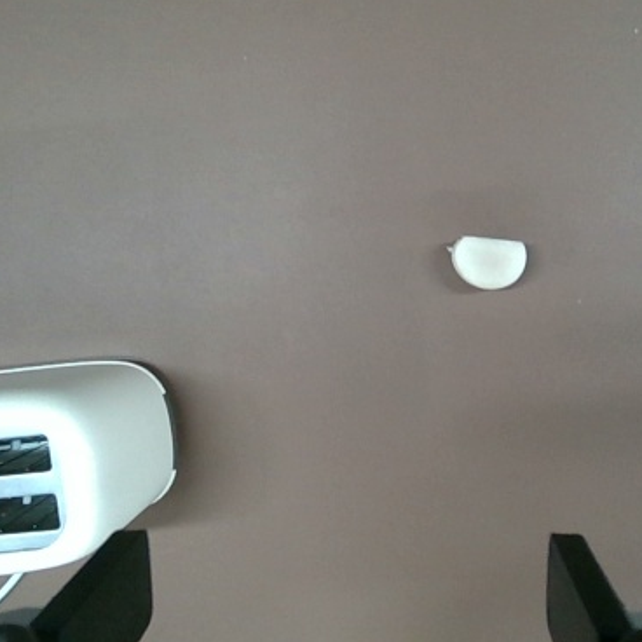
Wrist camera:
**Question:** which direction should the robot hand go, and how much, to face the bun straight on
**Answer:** Right by 9.5 centimeters and up by 7.3 centimeters

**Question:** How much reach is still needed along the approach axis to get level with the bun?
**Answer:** About 43.1 centimeters

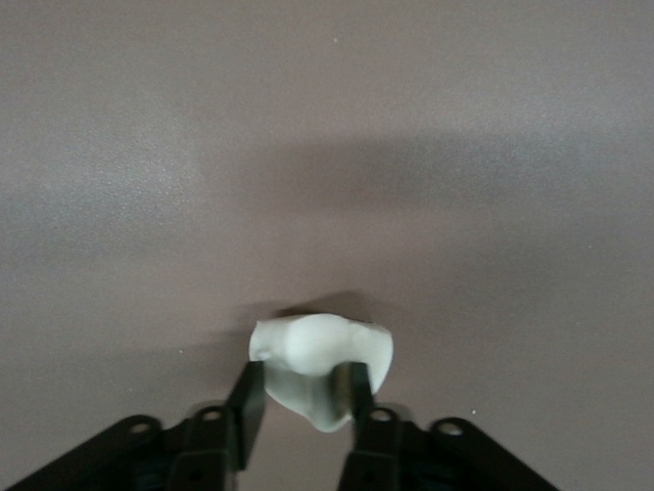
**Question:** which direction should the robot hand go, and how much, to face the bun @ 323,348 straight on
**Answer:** Right by 0.8 centimeters and up by 2.4 centimeters

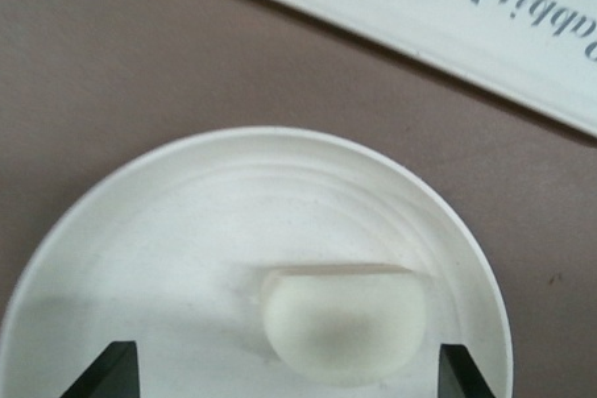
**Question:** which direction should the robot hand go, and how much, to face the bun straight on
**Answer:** Right by 1.9 centimeters and up by 0.8 centimeters

